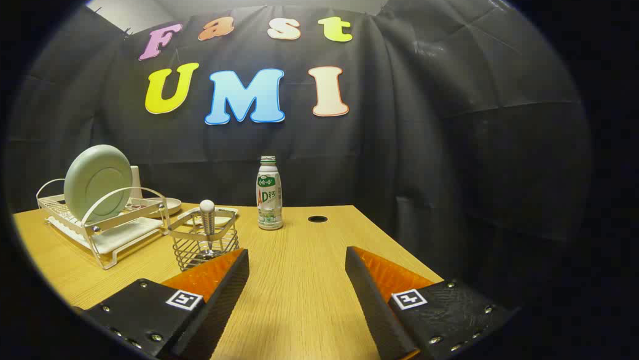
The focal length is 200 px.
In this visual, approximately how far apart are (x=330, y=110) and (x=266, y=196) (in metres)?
0.599

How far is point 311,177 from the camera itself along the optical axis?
86.0cm

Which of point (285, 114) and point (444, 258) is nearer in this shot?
point (444, 258)

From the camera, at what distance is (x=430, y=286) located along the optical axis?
3.03 inches

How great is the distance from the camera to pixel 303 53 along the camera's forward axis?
832 mm

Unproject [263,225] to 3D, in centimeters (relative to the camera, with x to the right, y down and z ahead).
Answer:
(-13.1, 12.6, 45.9)

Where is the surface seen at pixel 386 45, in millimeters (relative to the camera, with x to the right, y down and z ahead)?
(403, -858, 845)

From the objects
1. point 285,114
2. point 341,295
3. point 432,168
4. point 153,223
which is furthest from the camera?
point 285,114

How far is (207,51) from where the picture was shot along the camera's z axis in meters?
0.720

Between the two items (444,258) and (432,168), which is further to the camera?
(432,168)

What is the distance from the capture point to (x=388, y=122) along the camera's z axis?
87.2 centimetres

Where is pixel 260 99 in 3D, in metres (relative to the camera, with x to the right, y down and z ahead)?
(-0.255, -0.409, 0.799)

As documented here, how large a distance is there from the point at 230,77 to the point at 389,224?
108.5 cm

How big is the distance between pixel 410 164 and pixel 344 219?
17.39 inches

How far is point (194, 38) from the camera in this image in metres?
0.693

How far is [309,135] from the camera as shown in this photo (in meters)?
0.855

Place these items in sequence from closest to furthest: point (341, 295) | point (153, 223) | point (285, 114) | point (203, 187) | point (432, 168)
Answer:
point (341, 295) < point (153, 223) < point (432, 168) < point (203, 187) < point (285, 114)

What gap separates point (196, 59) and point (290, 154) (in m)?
0.788

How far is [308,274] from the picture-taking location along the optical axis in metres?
0.264

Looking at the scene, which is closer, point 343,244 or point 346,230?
point 343,244

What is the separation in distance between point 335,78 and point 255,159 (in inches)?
23.18

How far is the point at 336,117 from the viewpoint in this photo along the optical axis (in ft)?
2.857

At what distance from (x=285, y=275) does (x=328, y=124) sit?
75.6 centimetres
